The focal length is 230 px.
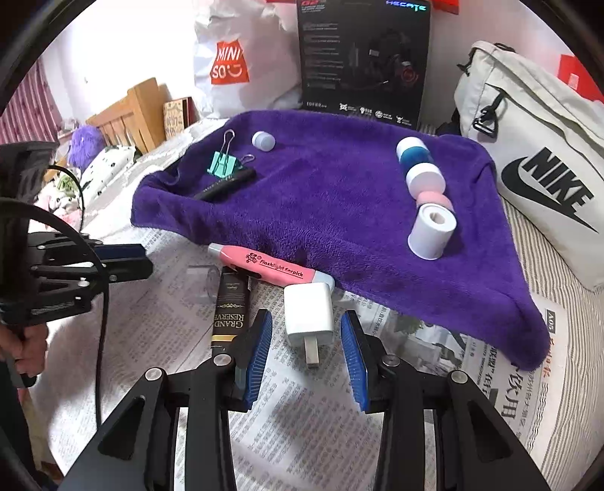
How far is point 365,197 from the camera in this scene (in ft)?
0.66

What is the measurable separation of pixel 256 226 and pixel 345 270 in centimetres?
6.1

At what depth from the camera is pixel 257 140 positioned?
25.5 centimetres

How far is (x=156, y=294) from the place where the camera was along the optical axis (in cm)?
15.5

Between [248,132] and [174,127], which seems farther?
[174,127]

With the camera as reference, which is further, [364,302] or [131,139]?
[131,139]

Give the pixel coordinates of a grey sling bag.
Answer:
(529, 151)

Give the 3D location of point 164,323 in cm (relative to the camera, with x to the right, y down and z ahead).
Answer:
(-10.2, 4.8, 13.9)

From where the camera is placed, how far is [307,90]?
337 millimetres

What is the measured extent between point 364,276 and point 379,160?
0.558 ft

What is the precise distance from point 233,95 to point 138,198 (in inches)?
10.56

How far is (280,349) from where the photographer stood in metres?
0.13

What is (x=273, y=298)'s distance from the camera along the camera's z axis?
15.0cm

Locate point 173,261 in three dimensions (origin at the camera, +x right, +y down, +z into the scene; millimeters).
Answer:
(-115, 3, 176)

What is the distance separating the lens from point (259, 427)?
100mm

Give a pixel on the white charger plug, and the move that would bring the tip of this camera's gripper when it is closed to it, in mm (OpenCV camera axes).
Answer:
(309, 315), offset (0, -7, -13)

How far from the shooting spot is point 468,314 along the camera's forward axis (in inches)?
4.35

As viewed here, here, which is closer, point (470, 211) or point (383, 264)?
point (383, 264)
